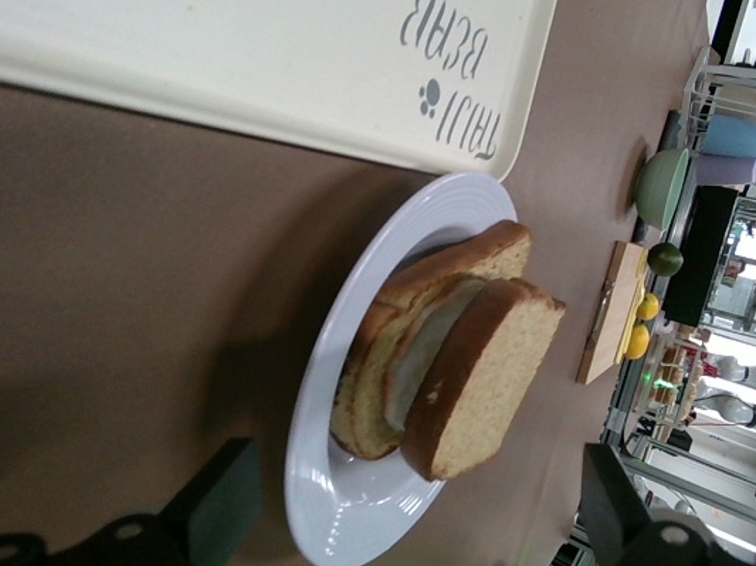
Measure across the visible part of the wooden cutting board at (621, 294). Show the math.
True size ≈ 23.5 cm
Edge pixels: (597, 376), (636, 245)
Apparent size = √((636 − 597)² + (376 − 245)²) = 137 px
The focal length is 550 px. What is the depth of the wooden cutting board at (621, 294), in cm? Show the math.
Depth = focal length × true size / apparent size = 550 × 23.5 / 137 = 94.3 cm
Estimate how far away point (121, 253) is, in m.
0.163
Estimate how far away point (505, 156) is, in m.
0.373
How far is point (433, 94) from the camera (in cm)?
28.4
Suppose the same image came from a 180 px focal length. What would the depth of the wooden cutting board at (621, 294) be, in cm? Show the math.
Depth = focal length × true size / apparent size = 180 × 23.5 / 137 = 30.9 cm
